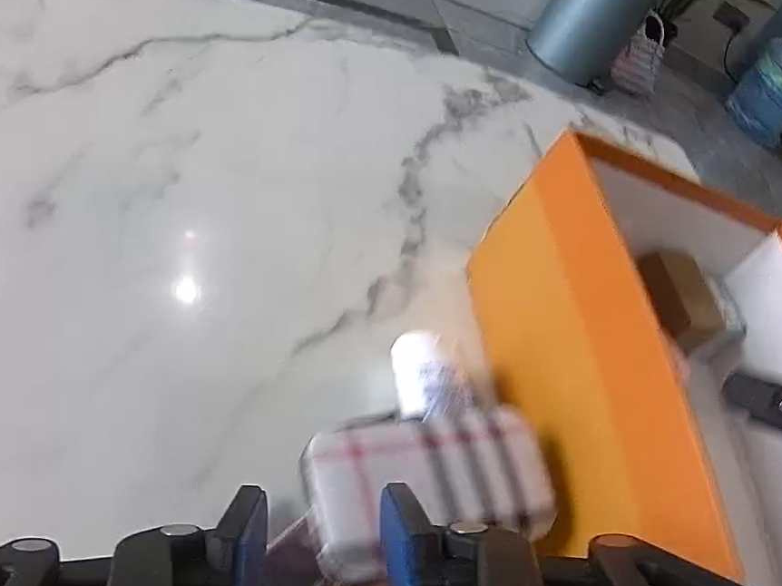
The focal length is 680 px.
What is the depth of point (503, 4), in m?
1.68
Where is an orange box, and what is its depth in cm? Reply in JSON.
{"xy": [565, 316], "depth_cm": 30.5}
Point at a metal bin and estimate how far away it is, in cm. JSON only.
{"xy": [592, 7], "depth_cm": 148.6}
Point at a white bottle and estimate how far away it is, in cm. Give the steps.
Position in the image: (420, 370)
Edges: (394, 382), (456, 364)
Apparent span = sqrt((456 - 394)^2 + (382 - 364)^2) = 65 px
Physical span ≈ 3.0 cm
Depth = focal length * physical span / apparent span = 680 * 3.0 / 65 = 31.4 cm
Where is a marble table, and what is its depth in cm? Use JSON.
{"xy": [12, 243], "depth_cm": 30.0}
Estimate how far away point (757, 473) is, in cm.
38.6
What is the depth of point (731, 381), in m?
0.24
